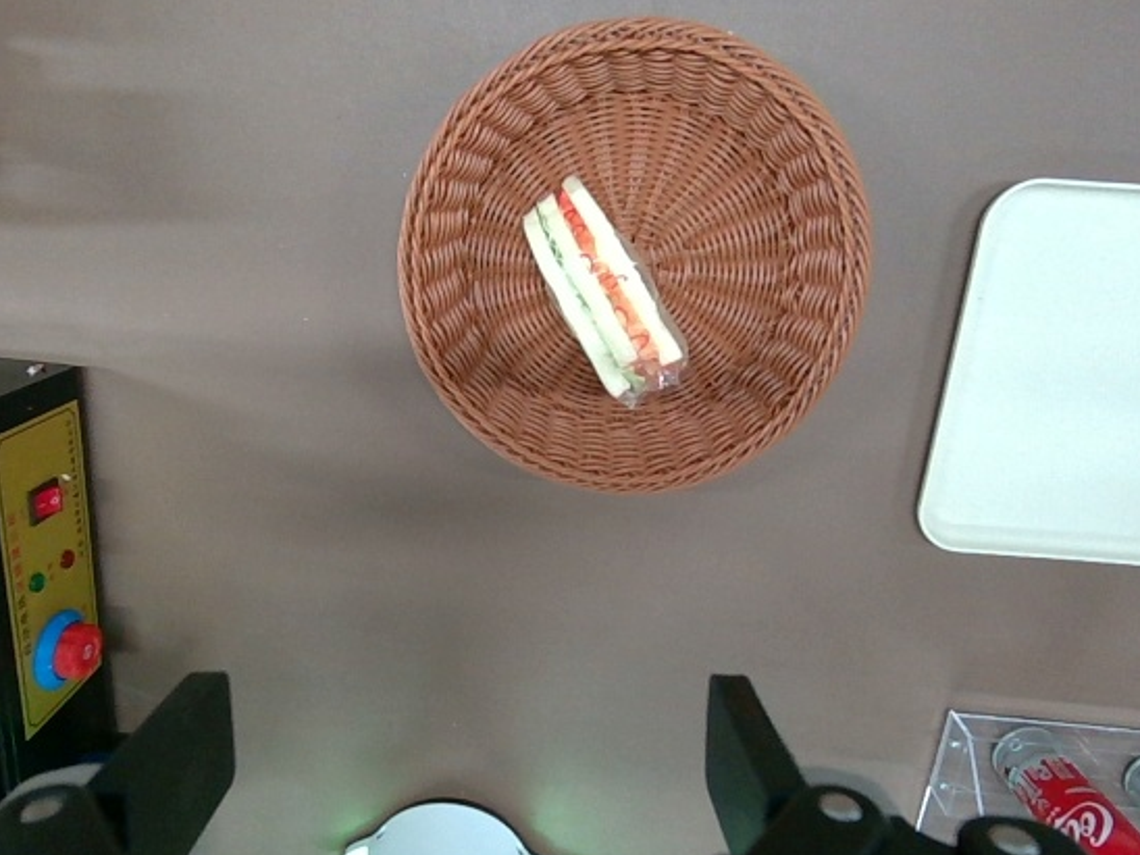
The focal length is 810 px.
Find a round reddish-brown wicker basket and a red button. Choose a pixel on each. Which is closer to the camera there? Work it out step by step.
Round reddish-brown wicker basket: pixel (760, 188), depth ≈ 52.2 cm
Red button: pixel (78, 652), depth ≈ 59.5 cm
Compare the depths: 52.2 < 59.5
Closer: round reddish-brown wicker basket
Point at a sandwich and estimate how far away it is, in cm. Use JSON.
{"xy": [602, 292], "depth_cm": 47.1}
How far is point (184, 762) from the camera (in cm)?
12.7
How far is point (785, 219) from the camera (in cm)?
52.7
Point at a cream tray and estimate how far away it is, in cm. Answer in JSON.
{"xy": [1082, 375], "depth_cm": 55.7}
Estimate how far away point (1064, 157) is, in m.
0.52
